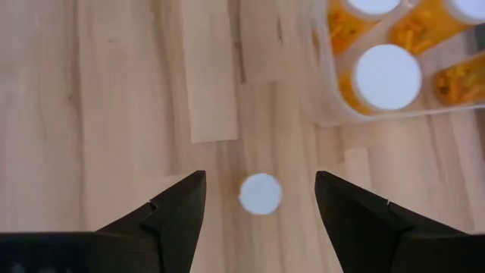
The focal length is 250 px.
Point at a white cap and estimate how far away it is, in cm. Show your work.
Position in the image: (386, 73)
Endpoints: (352, 77), (421, 77)
Size in pixels = 421 - 352 = 69 px
True size ~ 4.7 cm
Depth = focal length * true size / size in pixels = 250 * 4.7 / 69 = 17.0 cm
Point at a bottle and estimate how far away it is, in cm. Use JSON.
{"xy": [440, 18], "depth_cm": 18.9}
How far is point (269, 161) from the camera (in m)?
0.226
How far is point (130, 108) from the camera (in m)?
0.222
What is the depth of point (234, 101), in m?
0.229
